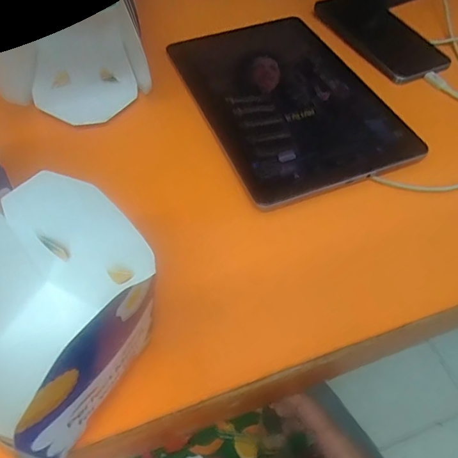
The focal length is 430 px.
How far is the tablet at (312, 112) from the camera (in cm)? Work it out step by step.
Endpoints: (166, 48), (427, 153)
Real size ≈ 27.3 cm
Size in the image = √((427 - 166)² + (153 - 48)²) = 281 px
Distance = focal length · real size / size in the image = 430 · 27.3 / 281 = 41.8 cm
